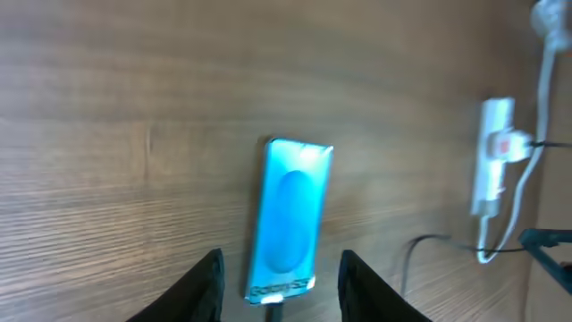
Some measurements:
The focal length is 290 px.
> Along the viewing direction, how far away is point <368, 179>?
Around 33.2 cm
> Compared with point <290, 79>, is point <356, 32> closer to the camera? Answer yes or no.
No
> If you stretched a string from point <368, 179> straight to point <75, 277>, how long would it be?
Around 27.8 cm
> Of point <315, 261> and point <254, 25>, which is a longer way from the camera?
Point <315, 261>
